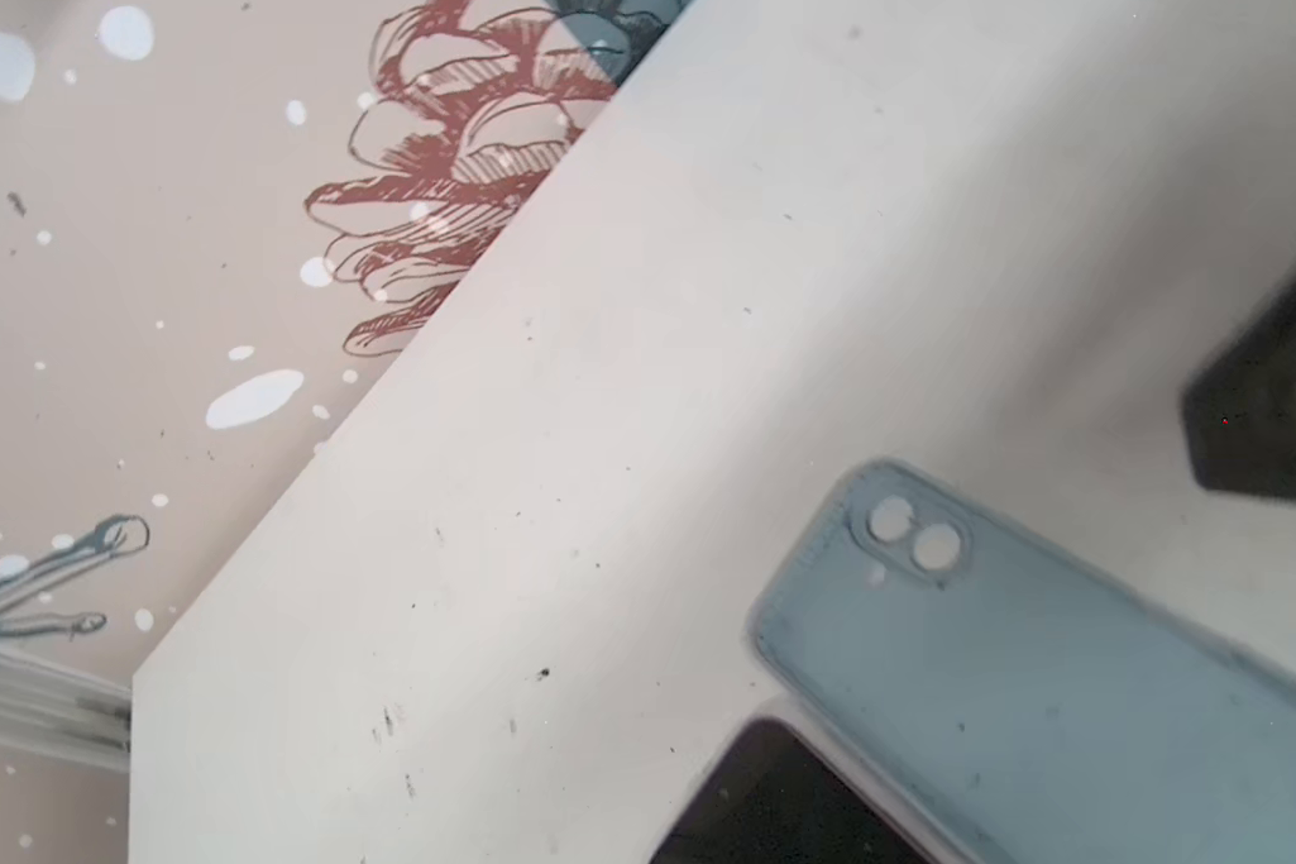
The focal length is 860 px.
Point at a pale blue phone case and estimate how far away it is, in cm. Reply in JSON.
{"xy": [1171, 801], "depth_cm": 20.0}
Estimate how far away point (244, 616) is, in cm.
54.3
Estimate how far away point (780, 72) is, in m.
0.391
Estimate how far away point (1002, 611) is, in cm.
24.1
